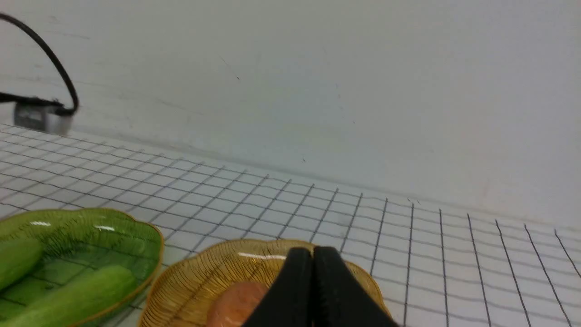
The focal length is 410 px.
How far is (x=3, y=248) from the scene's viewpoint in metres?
0.467

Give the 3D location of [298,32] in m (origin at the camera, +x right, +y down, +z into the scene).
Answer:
(-0.001, -0.247, 0.740)

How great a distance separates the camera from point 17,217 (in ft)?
1.764

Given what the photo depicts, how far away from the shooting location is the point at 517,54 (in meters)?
0.652

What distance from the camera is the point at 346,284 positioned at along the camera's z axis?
9.2 cm

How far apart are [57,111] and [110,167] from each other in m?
0.438

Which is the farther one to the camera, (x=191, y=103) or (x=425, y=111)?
(x=191, y=103)

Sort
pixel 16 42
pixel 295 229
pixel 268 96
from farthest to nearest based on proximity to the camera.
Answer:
pixel 16 42
pixel 268 96
pixel 295 229

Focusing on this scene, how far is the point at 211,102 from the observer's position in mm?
847

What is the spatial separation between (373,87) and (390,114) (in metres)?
0.057

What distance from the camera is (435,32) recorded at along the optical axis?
0.674 metres

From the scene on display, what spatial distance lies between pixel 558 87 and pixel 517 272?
299mm

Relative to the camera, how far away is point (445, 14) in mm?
659

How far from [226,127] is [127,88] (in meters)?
0.239

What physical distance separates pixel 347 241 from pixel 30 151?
67.2cm

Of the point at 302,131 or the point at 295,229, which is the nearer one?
the point at 295,229

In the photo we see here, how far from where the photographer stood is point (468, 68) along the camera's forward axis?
2.231 ft

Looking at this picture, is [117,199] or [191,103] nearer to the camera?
[117,199]

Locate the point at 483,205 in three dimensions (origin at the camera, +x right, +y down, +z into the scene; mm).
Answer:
(338, 64, 760)

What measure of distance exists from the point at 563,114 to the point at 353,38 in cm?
36.2

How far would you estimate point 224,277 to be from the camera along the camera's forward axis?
0.507 m

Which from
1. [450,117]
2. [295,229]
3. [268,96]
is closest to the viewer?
[295,229]

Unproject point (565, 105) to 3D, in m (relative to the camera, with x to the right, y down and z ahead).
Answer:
(0.423, -0.104, 0.658)
